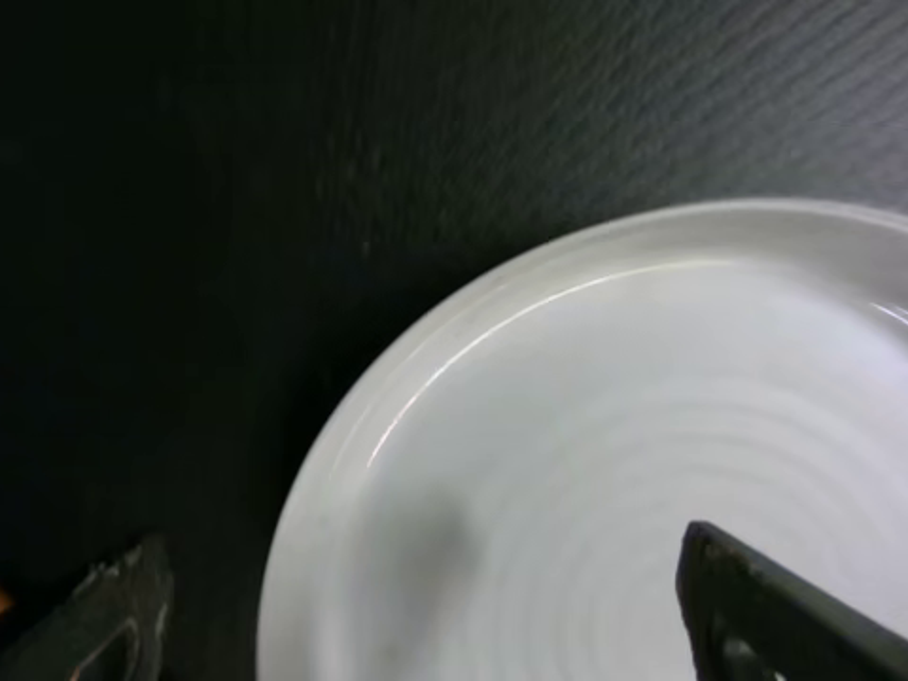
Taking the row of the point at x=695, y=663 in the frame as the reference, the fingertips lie above it.
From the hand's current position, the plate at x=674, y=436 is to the right.
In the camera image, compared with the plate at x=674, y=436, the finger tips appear lower.
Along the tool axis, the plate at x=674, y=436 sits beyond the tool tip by 1.7 inches.
